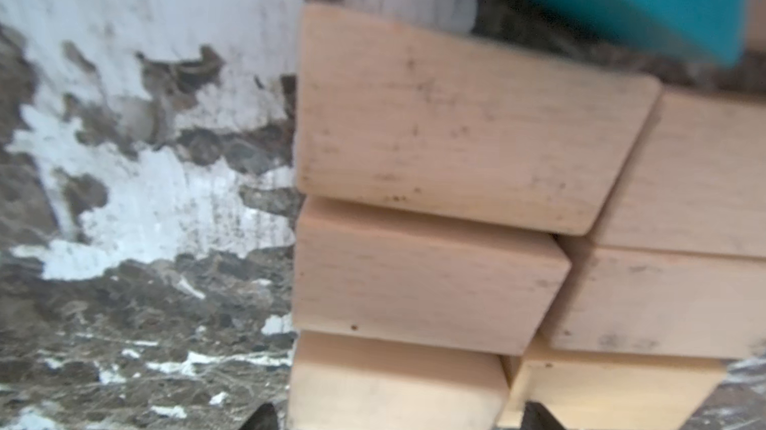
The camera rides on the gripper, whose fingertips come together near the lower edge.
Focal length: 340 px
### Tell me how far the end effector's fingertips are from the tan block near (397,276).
4.6 centimeters

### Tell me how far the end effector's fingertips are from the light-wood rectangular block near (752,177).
9.6 centimeters

